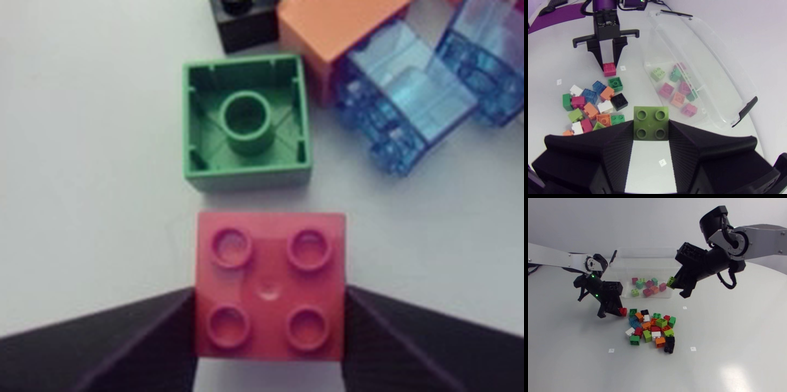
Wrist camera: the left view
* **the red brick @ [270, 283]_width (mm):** 32
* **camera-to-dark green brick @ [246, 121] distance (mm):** 134
